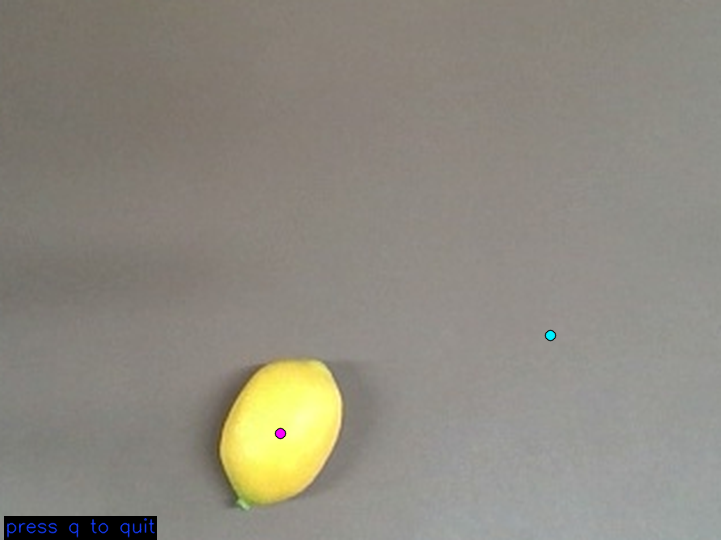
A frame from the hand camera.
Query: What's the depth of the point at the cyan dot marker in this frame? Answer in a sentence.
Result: The point at the cyan dot marker appears at a camera distance of 22.7 inches.
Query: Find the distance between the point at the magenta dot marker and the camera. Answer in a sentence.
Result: The camera's distance to the point at the magenta dot marker comes out to 19.4 inches.
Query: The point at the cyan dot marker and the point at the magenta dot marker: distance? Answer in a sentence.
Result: The distance separating the point at the cyan dot marker and the point at the magenta dot marker is roughly 7.6 inches.
